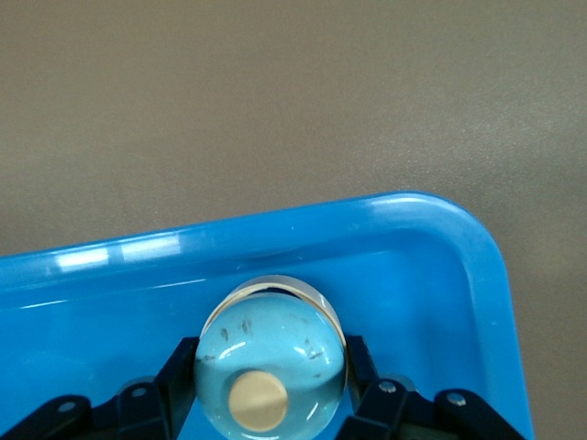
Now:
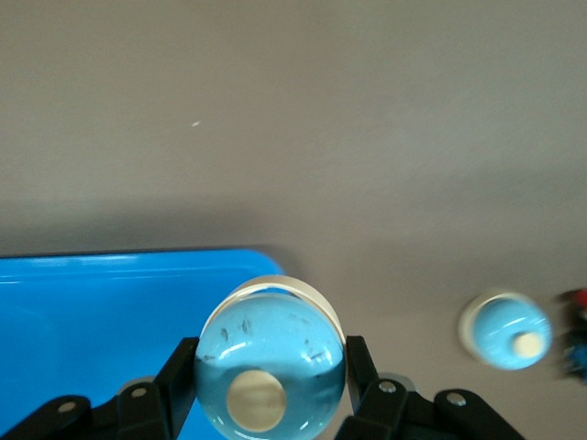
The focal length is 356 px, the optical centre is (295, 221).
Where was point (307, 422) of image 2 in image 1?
moved
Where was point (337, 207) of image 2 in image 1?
[544, 100]
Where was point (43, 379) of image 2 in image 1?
out of view
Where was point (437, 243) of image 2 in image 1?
out of view
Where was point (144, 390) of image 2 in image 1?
on the gripper
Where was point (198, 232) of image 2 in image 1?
[283, 183]
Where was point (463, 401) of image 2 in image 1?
on the gripper
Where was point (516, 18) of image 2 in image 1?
out of view
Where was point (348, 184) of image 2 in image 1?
[560, 52]
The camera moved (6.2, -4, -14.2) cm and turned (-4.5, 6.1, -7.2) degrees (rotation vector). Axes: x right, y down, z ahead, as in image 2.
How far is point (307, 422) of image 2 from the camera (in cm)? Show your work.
In image 1: it moved, so can't triangulate
Depth ≈ 12.1 cm
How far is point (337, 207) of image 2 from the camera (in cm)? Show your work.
In image 1: (544, 100)
Lens distortion: small
Without the rotation = (544, 100) rotated by (4.5, -6.1, 7.2) degrees = (511, 106)
Shift in x = 511 - 337 = 174 px
Pixels from centre = 511 - 295 = 216 px
Depth = (focal length · move right - pixels from centre · move ahead) / shift = (356 · 6.2 - 216 · (-14.2)) / 174 = (2207.2 - (-3067.2)) / 174 = 5274.4 / 174 = 30.3 cm
